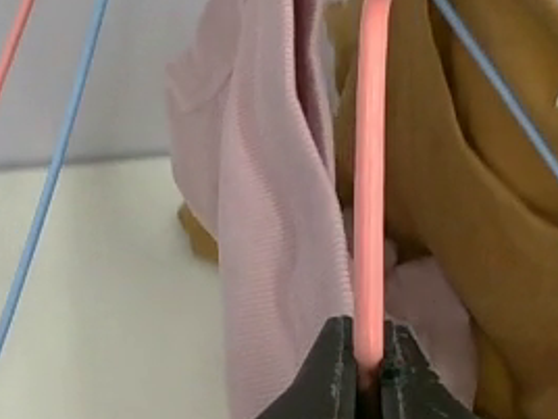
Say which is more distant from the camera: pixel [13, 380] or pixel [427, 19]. Pixel [13, 380].
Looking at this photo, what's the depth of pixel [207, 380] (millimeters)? Roughly 598 mm.
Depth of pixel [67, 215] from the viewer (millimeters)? 659 mm, roughly.
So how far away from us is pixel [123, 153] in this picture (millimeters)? 689 mm, roughly.
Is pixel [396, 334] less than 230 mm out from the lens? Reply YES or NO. YES.
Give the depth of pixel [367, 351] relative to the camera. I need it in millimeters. Approximately 122 mm.
